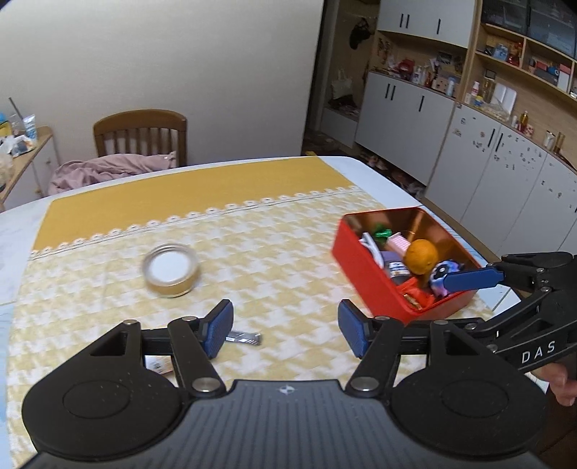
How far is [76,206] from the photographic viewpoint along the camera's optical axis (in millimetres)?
421

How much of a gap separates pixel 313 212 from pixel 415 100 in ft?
6.811

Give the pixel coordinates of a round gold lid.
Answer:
[171, 269]

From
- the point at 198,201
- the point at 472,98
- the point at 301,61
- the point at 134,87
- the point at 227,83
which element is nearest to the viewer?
the point at 198,201

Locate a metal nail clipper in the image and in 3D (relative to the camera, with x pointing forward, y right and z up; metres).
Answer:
[243, 338], at (0.280, -0.047, -0.107)

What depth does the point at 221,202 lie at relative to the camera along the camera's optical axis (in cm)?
47.8

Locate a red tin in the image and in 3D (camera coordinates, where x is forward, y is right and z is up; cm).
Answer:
[364, 278], at (33.4, 10.0, -4.8)

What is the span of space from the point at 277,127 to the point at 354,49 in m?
2.184

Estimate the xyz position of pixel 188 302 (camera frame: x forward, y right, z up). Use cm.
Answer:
(30.9, -11.9, -7.6)

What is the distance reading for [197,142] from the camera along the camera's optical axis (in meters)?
1.178

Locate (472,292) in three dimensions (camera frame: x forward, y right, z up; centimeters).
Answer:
(31.0, 26.2, -7.4)

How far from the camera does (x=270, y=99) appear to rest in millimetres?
1220

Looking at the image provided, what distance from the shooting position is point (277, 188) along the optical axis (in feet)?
1.770

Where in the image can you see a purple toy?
(440, 275)

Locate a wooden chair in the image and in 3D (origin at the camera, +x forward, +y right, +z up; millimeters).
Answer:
[142,135], at (978, -616, 447)

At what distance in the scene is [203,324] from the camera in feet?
0.349

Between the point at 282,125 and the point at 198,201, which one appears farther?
the point at 282,125

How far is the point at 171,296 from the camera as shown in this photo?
0.307 meters

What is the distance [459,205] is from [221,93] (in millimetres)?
1842

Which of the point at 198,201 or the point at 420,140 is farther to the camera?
the point at 420,140

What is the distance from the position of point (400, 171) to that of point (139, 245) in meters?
2.459

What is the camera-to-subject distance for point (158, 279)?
0.997ft
